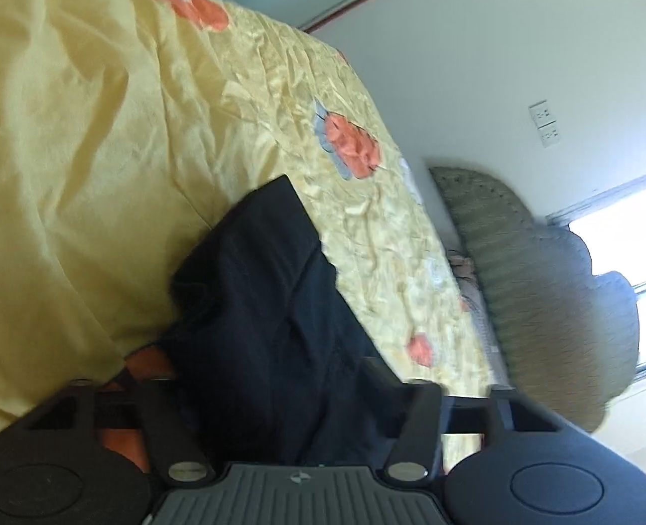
[request] Tell me the distance from the camera to the white wall at pixel (478, 64).
[reply] 1.22 metres
[request] Work out how far pixel (574, 290) is from the camera's viewpoint.
[reply] 1.40 metres
[request] distance camera pixel (359, 278)
[reply] 0.33 metres
[request] How far off is the green scalloped headboard at pixel (549, 284) from whoever took this picture?
[reply] 1.43 metres
[request] Judging by depth only, is the yellow bedspread at pixel (51, 149) nearer to the viewer than the outlet at pixel (544, 119)? Yes or no?
[reply] yes
[request] What's the camera depth reading for pixel (603, 387)?
[reply] 1.51 metres
